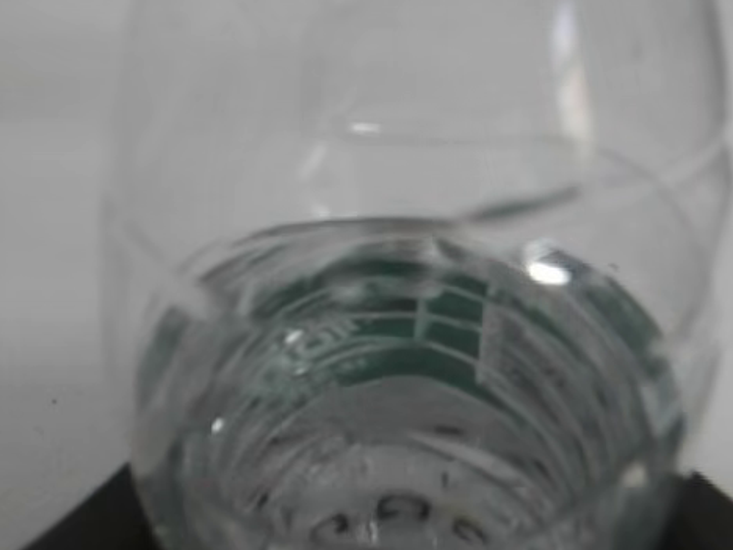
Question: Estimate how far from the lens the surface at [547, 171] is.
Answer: 0.277 m

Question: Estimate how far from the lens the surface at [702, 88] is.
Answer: 0.317 m

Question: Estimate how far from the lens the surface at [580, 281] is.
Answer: 0.232 m

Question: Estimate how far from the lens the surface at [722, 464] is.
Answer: 0.183 m

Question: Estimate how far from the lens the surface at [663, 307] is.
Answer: 0.223 m

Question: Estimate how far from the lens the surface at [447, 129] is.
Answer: 0.299 m

